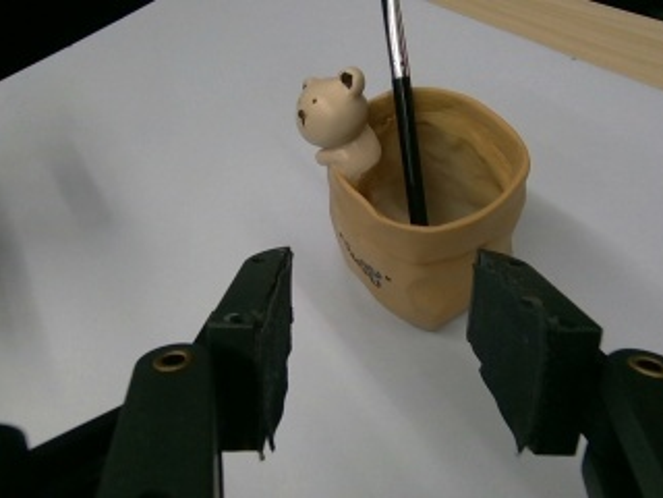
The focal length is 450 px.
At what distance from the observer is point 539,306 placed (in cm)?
7.5

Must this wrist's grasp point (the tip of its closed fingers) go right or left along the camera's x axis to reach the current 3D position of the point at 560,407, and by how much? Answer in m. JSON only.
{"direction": "right", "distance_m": 0.027}

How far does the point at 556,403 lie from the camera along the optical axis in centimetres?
7.2

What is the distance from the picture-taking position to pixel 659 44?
31.8 centimetres

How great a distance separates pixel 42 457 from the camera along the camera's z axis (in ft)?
0.198

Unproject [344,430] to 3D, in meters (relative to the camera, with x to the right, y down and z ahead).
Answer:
(0.006, 0.075, 0.186)

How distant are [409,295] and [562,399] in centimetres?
10.8

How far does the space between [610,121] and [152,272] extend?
0.911ft

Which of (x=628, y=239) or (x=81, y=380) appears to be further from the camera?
(x=81, y=380)

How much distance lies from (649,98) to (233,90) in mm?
280

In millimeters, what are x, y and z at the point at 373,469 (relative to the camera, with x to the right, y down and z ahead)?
(17, 86, 175)

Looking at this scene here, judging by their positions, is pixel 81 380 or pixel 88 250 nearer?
pixel 81 380

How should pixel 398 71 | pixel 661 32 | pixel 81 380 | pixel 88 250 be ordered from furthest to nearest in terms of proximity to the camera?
pixel 661 32 → pixel 88 250 → pixel 81 380 → pixel 398 71

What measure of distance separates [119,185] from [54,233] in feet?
0.170

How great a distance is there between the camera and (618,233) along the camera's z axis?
0.686ft

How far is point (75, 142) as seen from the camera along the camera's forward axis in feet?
1.177

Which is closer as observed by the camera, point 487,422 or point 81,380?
point 487,422

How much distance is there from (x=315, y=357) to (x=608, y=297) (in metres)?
0.131

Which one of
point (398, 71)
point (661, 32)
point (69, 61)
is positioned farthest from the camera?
point (69, 61)

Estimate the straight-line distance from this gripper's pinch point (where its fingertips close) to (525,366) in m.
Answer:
0.044

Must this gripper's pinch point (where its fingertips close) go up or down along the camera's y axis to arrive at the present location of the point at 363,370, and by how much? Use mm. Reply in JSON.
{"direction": "down", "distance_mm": 45}

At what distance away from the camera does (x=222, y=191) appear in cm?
28.6

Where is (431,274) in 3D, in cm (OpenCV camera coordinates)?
(3.7, 1.0, 16.5)

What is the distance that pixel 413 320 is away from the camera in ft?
0.642

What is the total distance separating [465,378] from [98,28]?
573mm

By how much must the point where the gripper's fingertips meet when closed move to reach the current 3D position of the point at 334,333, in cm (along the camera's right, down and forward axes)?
(-0.9, 3.1, 10.0)

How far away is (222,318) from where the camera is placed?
74 millimetres
